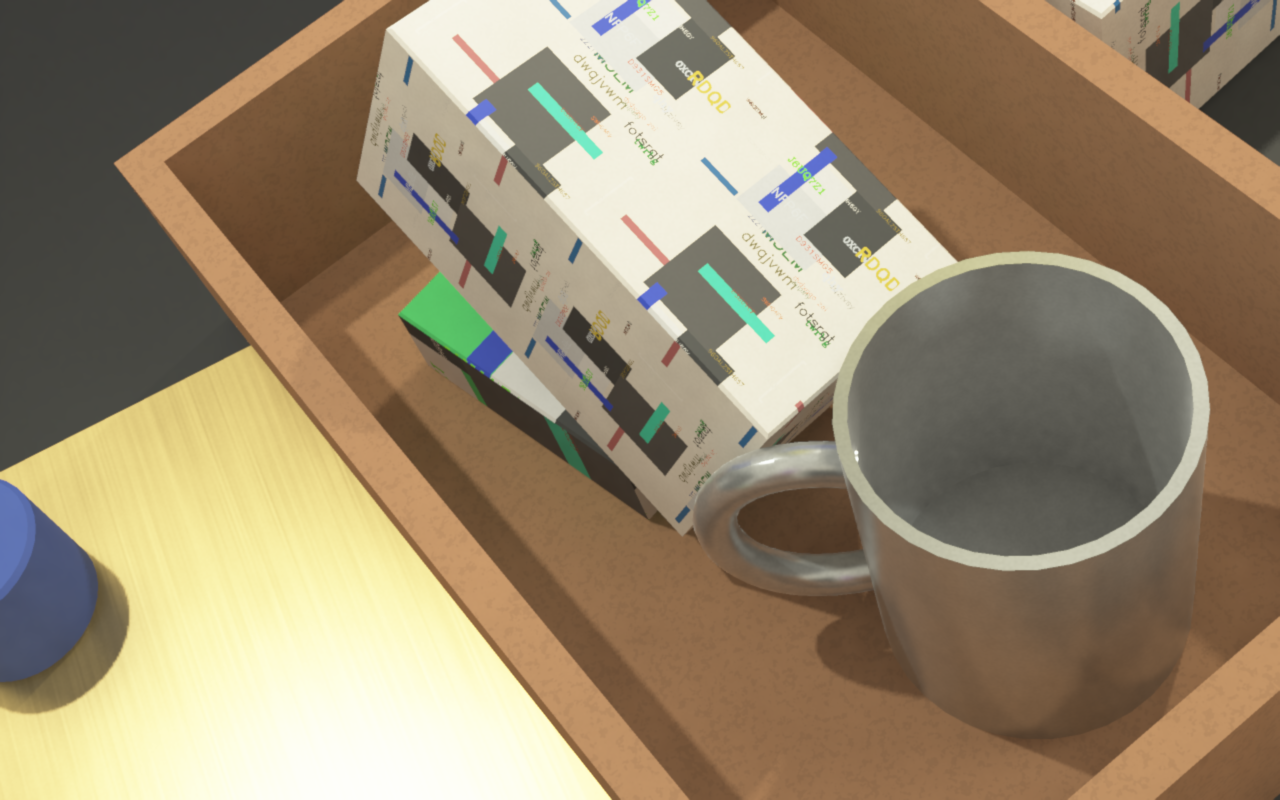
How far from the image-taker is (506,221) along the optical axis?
1.360 ft

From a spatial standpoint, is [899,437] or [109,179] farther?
[109,179]

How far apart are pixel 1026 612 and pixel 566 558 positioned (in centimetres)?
14.8

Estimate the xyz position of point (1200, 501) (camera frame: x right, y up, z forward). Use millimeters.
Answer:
(115, -21, 375)

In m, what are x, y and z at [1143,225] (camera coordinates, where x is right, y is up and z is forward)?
(0.125, 0.043, 0.453)

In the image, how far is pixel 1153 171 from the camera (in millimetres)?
431

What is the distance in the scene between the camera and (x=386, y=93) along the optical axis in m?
0.420

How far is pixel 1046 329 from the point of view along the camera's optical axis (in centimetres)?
40.4

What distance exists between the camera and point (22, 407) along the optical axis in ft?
1.799

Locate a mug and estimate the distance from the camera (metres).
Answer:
(1005, 463), 0.457 metres

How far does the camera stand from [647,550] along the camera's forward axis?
0.473m

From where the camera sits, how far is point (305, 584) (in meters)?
0.494

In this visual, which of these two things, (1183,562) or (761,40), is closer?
(1183,562)

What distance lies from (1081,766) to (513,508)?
0.162 m

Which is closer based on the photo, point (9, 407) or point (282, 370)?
point (282, 370)

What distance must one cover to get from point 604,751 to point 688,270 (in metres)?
0.104

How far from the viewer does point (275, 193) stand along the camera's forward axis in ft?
1.685

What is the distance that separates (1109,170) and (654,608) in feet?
0.516
